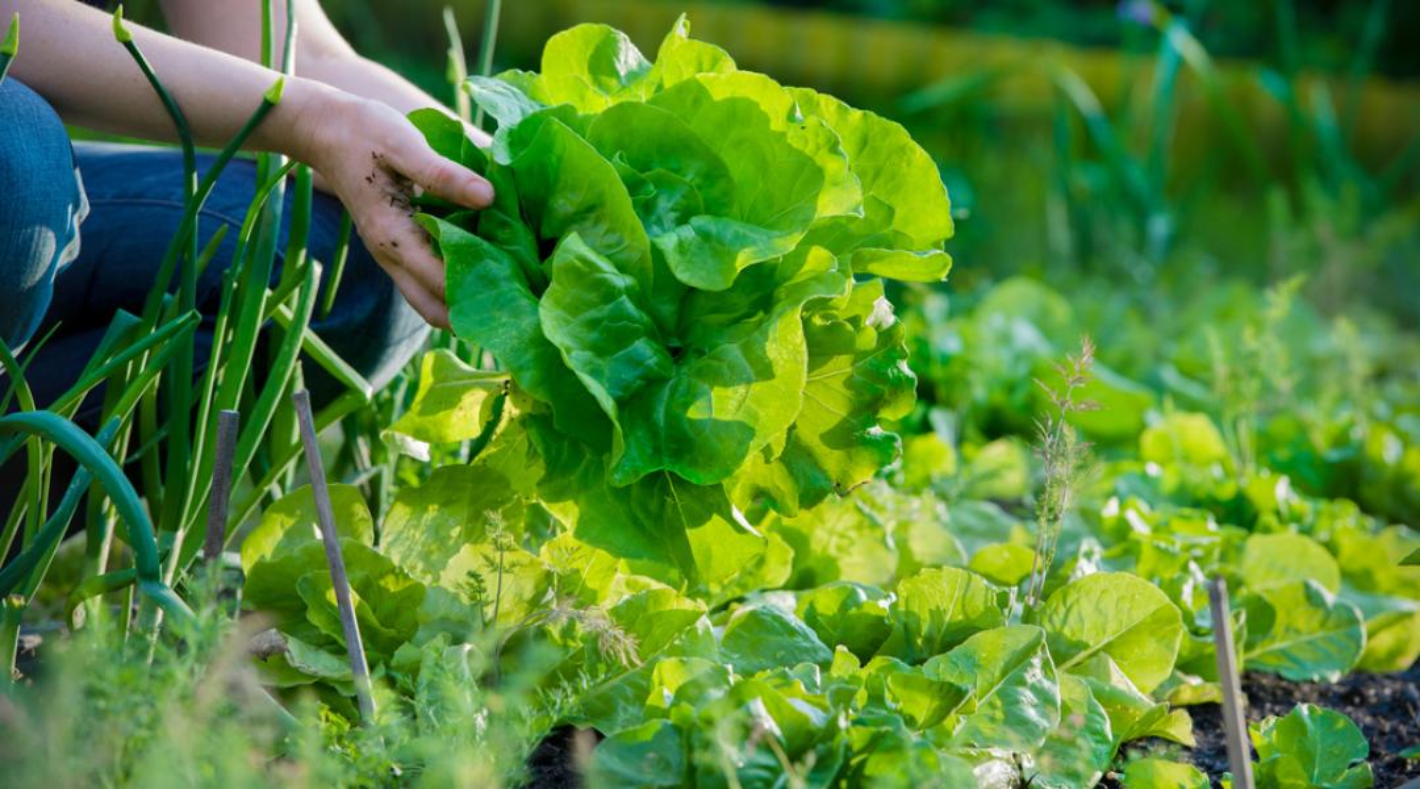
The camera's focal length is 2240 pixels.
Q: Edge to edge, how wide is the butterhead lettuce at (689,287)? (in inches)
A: 13 inches
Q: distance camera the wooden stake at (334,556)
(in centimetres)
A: 126 centimetres
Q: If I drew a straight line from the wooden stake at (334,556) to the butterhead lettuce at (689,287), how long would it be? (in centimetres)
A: 27 centimetres
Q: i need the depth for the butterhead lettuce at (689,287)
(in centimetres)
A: 136 centimetres
